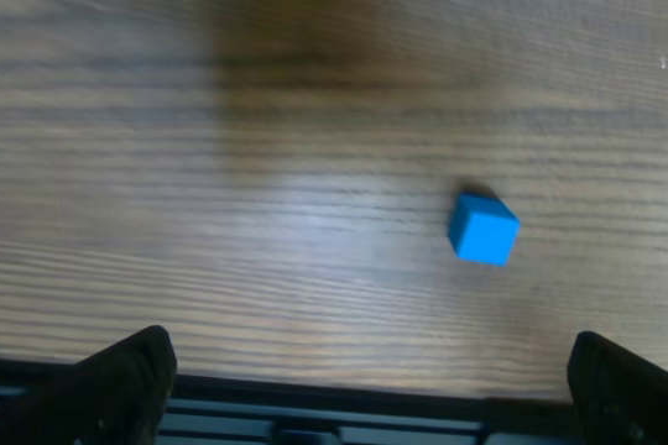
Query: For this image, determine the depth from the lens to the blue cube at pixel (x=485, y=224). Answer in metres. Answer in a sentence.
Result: The estimated depth of the blue cube at pixel (x=485, y=224) from the camera is 0.196 metres.
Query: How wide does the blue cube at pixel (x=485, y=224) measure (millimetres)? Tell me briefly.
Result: The blue cube at pixel (x=485, y=224) is roughly 33 millimetres across.
